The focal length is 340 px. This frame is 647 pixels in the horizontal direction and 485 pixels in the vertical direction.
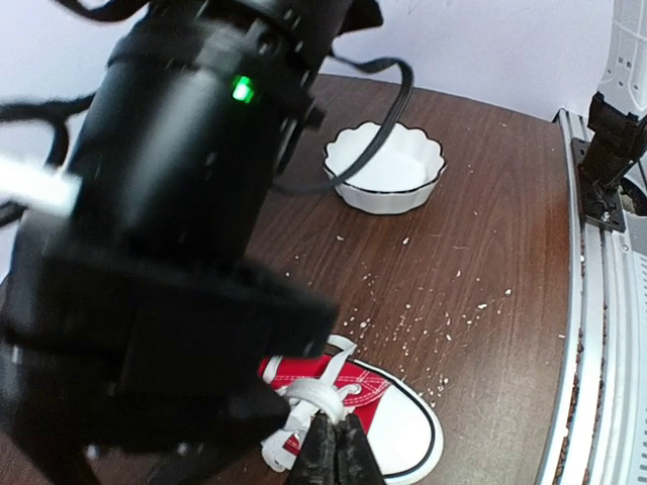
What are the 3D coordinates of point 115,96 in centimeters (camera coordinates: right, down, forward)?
(-4.9, -3.5, 6.1)

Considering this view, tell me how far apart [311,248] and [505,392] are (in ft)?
0.760

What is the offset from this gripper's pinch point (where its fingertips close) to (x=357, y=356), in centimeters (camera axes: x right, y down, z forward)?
(2.0, 3.3, 18.1)

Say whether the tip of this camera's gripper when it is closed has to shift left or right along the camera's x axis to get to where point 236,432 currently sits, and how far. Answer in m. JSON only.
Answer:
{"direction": "left", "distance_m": 0.023}

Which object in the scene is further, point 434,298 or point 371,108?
point 371,108

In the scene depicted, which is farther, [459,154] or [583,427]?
[459,154]

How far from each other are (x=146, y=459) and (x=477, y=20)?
745mm

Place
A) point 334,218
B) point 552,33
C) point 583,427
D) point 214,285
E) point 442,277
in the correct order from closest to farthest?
point 214,285, point 583,427, point 442,277, point 334,218, point 552,33

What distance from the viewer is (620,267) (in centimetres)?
29.2

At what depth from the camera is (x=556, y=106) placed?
50.8 centimetres

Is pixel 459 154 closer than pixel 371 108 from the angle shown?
Yes

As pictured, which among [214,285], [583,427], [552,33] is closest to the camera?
[214,285]

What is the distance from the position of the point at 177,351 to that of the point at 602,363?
0.346 meters

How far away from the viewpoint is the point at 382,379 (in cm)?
22.7

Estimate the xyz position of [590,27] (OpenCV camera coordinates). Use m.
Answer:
(0.434, -0.378, 0.368)

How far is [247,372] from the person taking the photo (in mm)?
61

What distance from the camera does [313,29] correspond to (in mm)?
74

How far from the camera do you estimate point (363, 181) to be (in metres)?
0.395

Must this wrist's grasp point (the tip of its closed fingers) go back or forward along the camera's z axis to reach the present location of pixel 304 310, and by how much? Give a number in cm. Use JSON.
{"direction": "back", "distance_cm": 2.7}

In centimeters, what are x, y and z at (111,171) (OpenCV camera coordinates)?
(-4.6, -1.7, 5.9)

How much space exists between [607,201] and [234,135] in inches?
18.33

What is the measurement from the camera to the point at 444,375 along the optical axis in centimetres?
25.6

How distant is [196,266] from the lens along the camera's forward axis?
0.068 metres

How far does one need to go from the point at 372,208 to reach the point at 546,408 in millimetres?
260

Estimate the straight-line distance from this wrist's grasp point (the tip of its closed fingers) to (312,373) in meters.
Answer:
0.146

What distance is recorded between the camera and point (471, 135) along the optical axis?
1.500 ft

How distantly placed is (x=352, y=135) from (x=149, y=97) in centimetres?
36.9
